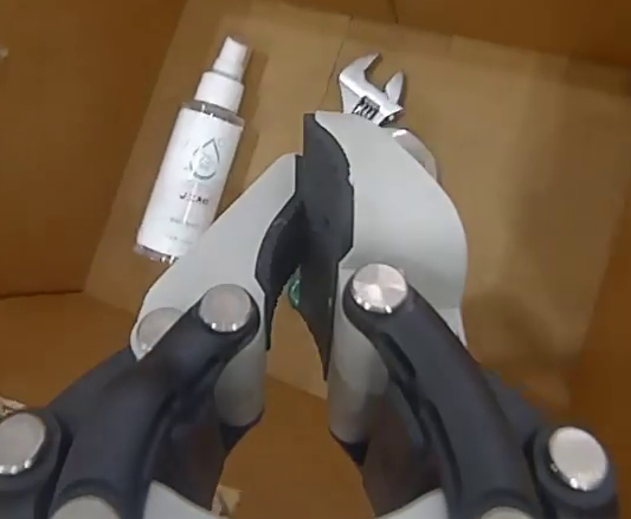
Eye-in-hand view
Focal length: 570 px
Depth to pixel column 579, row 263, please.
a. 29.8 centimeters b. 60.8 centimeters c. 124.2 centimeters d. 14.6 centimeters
a.
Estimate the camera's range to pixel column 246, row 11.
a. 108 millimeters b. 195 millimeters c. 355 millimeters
c.
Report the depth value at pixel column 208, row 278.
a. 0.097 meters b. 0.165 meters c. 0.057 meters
a.
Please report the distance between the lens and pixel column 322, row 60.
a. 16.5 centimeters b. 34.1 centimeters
b.
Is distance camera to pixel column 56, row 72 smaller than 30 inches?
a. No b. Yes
b.
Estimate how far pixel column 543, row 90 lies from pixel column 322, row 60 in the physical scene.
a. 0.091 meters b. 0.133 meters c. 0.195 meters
b.
